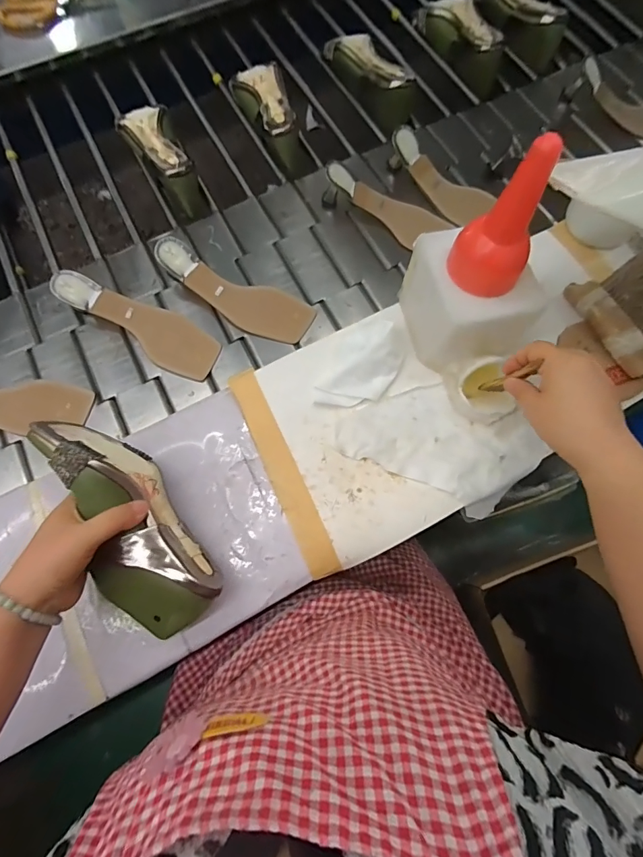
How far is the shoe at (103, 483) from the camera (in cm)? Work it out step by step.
Opposite edges: (49, 422), (170, 638)
Actual size parallel to the image plane ≈ 23.8 cm
Apparent size = sqrt((170 - 49)^2 + (638 - 422)^2) = 248 px
Focal length ≈ 410 px
Depth = focal length * actual size / apparent size = 410 * 23.8 / 248 = 39.3 cm
